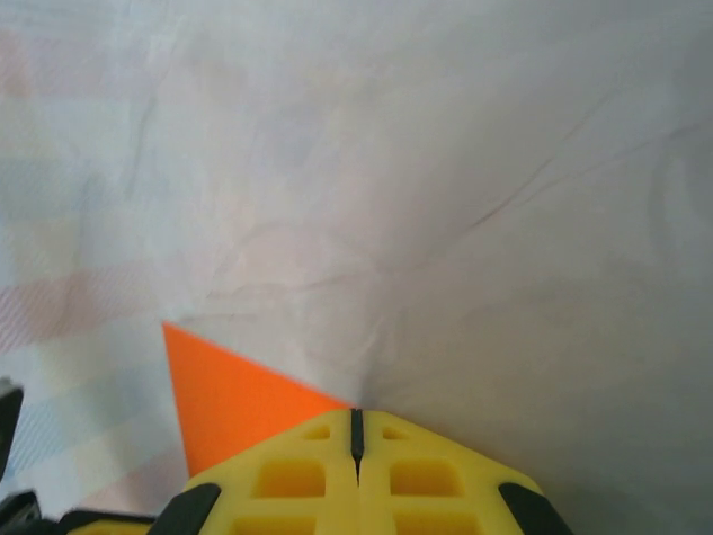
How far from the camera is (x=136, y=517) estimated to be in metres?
0.182

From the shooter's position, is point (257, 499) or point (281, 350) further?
point (281, 350)

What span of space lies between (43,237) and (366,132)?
0.713 ft

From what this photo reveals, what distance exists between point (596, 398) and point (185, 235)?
10.8 centimetres

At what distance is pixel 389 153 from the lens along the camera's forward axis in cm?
7.5

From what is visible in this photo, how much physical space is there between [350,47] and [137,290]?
4.86 inches

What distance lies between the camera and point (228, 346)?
0.125 metres

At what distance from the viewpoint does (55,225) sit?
0.204m

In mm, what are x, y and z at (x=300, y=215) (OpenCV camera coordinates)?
(-12, -11, 93)

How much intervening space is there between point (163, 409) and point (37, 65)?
0.467 ft

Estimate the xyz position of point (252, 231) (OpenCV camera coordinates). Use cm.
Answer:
(-2.5, -0.9, 10.5)

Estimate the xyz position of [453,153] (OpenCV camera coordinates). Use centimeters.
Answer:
(1.5, -1.7, 6.7)

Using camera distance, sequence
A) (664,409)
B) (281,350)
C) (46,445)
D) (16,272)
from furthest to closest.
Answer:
(46,445), (16,272), (281,350), (664,409)

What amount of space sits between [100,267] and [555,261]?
0.175m

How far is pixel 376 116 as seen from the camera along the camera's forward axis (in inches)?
2.93

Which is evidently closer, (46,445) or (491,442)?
(491,442)

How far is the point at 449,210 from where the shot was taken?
0.230 feet

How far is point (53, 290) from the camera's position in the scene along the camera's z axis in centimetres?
23.3

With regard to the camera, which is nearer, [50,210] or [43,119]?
[43,119]

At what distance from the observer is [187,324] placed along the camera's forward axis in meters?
0.139

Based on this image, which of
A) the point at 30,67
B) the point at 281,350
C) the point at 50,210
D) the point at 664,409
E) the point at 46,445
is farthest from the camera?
the point at 46,445

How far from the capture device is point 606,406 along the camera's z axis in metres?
0.061

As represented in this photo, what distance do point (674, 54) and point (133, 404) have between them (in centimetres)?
21.3
